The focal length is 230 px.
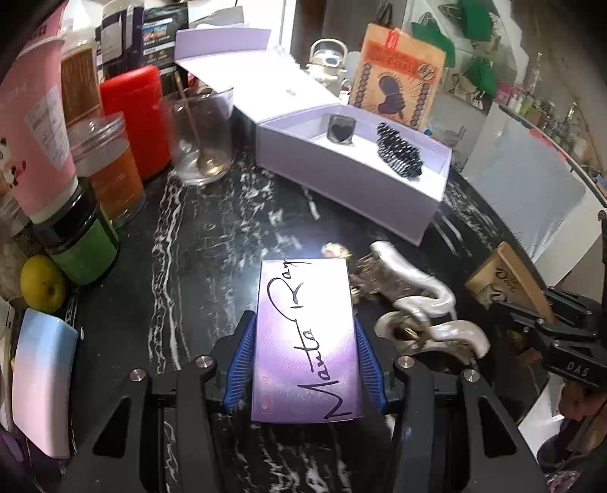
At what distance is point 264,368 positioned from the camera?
97 mm

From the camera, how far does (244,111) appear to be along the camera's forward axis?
24.2cm

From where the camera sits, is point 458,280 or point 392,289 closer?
point 392,289

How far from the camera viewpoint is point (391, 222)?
229 mm

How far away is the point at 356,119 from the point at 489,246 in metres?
0.29

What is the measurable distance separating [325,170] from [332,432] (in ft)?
0.77

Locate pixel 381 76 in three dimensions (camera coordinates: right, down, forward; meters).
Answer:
(0.143, -0.325, 0.310)

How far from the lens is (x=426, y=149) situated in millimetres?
331

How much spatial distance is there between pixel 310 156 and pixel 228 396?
0.23m

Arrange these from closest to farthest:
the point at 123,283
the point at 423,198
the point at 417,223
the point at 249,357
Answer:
the point at 249,357
the point at 123,283
the point at 423,198
the point at 417,223

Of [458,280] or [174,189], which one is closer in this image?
[458,280]

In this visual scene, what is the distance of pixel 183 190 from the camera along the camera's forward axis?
24.3 centimetres

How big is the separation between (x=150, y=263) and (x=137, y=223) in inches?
2.56

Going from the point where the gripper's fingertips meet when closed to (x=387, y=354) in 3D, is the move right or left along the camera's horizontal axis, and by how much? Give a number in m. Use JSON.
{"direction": "right", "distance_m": 0.034}

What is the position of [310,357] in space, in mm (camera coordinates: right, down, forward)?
(4, 46, 101)

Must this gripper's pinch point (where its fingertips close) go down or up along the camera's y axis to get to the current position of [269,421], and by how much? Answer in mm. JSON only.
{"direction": "down", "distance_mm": 37}

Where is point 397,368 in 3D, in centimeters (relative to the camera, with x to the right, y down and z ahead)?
(3.5, 4.1, 7.3)

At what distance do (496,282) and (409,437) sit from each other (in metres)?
0.15

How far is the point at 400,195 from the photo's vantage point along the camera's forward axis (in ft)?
0.67

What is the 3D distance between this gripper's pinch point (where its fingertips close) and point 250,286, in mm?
61

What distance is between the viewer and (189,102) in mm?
163

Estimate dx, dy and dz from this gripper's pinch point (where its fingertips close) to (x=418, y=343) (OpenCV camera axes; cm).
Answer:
(7.7, 2.3, 0.2)

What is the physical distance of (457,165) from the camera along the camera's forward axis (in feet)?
5.12

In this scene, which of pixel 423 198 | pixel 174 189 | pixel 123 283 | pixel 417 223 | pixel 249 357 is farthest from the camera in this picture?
pixel 174 189

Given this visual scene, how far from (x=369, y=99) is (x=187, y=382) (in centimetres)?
47.0

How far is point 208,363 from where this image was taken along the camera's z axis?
0.07 metres

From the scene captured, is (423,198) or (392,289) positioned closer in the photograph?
(392,289)
